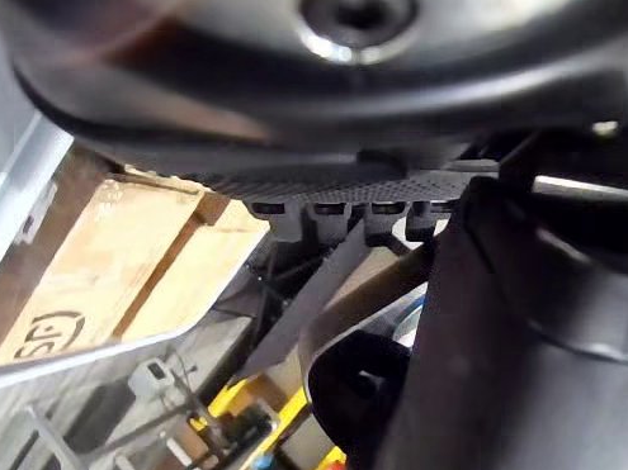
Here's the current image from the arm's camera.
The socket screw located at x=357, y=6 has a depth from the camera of 4.2 centimeters.
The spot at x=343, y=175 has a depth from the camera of 6.7 centimeters.
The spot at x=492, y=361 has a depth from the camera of 4.4 centimeters.
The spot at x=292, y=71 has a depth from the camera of 4.6 centimeters.
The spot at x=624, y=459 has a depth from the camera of 3.9 centimeters.
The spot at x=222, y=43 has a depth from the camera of 4.6 centimeters.
